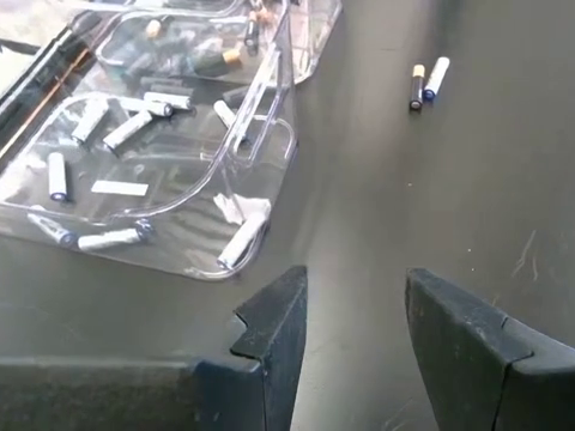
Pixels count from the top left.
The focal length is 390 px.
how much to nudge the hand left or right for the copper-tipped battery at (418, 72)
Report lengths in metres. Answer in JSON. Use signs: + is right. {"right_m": 0.069}
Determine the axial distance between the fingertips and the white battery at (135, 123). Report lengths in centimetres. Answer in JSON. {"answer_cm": 22.9}
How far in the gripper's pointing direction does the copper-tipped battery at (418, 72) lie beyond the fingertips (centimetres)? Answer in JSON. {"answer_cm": 24.8}
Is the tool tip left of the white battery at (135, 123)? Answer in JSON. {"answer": false}
